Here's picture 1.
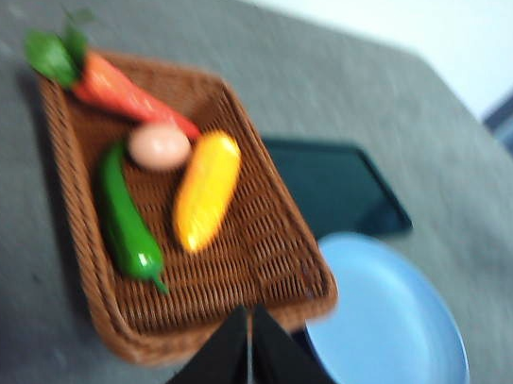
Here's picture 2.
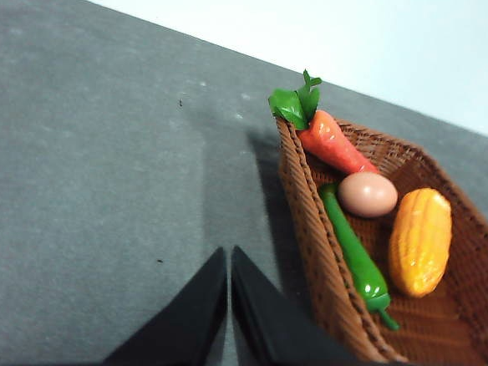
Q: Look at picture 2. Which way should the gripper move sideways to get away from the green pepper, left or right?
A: left
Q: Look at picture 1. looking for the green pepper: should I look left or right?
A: left
